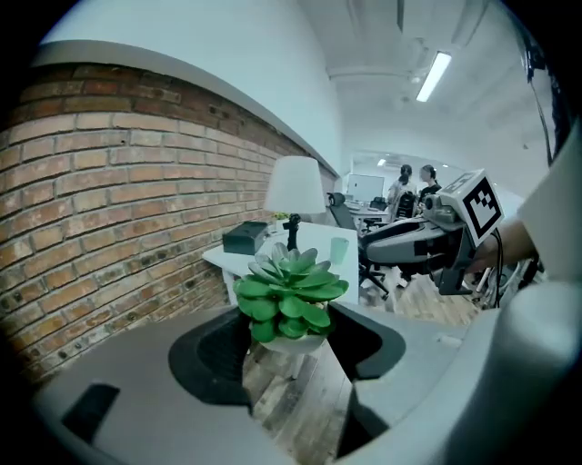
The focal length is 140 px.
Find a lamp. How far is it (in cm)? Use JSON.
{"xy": [296, 189], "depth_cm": 38.6}
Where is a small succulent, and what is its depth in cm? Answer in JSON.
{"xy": [285, 290], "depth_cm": 8.9}
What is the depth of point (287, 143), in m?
1.036
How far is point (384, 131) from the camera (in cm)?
239.7
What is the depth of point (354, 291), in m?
0.371
